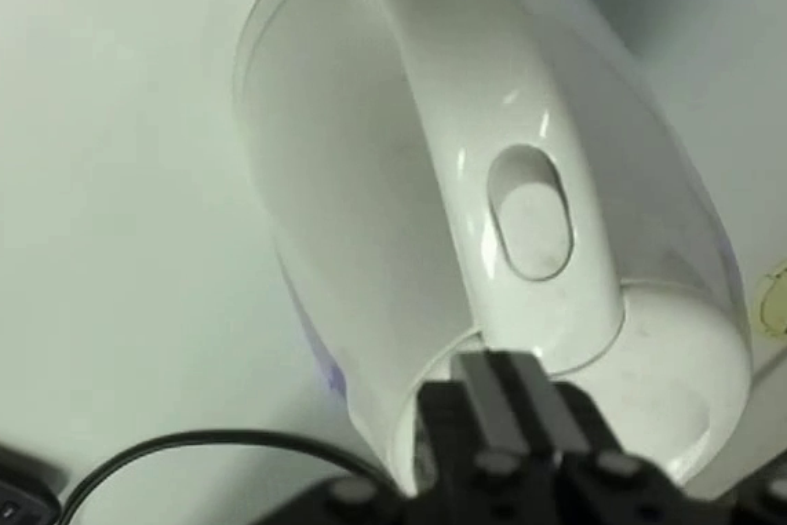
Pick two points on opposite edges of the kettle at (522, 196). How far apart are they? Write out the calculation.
True size ≈ 12.7 cm
Opposite edges: (291, 289), (674, 136)
Size in pixels = √((674 − 291)² + (289 − 136)²) = 412 px
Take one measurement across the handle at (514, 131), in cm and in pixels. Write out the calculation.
True size ≈ 3.3 cm
Opposite edges: (432, 161), (568, 112)
Size in pixels = √((568 − 432)² + (161 − 112)²) = 145 px
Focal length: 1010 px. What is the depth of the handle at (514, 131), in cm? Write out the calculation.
Depth = focal length × true size ÷ size in pixels = 1010 × 3.3 ÷ 145 = 23.0 cm
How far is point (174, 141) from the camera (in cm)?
46.4
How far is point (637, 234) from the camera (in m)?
0.260
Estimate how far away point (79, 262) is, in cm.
50.0
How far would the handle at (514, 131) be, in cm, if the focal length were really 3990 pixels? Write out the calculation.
Depth = focal length × true size ÷ size in pixels = 3990 × 3.3 ÷ 145 = 90.8 cm
